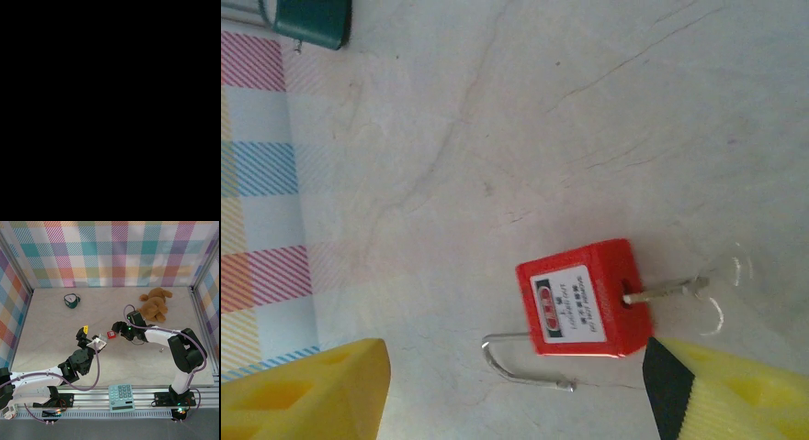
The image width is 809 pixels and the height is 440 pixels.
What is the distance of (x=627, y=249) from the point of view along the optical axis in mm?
133

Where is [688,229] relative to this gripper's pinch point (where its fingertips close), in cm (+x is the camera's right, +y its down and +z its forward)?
(5.7, -3.2, 2.5)

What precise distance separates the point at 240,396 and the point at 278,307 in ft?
2.035

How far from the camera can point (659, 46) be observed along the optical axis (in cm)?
11.9

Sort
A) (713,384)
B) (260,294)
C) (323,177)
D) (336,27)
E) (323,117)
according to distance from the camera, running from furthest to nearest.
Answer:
(260,294)
(323,177)
(323,117)
(336,27)
(713,384)

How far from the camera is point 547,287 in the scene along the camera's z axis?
14.3 cm

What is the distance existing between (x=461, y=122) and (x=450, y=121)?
1.1 cm

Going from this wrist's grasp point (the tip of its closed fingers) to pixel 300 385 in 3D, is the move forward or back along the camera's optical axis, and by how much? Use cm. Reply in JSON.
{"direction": "back", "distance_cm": 2.3}

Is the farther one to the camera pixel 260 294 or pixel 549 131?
pixel 260 294

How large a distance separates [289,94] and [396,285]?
1.371 feet

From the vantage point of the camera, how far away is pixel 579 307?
0.131 meters

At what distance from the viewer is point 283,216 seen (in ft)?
1.948

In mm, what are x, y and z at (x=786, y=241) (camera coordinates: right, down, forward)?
(76, 5, 98)

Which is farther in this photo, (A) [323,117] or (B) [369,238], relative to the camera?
(A) [323,117]

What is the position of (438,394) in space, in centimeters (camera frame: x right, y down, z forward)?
(-5.3, 13.0, 26.9)

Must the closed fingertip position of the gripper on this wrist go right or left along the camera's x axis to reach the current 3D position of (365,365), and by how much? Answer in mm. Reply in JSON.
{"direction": "left", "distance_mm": 34}

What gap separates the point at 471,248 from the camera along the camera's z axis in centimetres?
21.6

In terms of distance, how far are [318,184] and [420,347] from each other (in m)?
0.297

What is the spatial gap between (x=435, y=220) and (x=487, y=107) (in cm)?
8.9

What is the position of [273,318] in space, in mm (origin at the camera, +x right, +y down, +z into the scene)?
(-382, 157, 575)

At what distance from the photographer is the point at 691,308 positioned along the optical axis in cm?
12.0

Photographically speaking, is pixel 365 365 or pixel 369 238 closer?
pixel 365 365

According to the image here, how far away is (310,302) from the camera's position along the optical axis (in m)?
0.610

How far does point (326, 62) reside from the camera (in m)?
0.393

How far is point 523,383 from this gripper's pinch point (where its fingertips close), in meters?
0.112

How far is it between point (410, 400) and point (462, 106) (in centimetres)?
25.4

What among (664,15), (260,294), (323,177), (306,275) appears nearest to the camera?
(664,15)
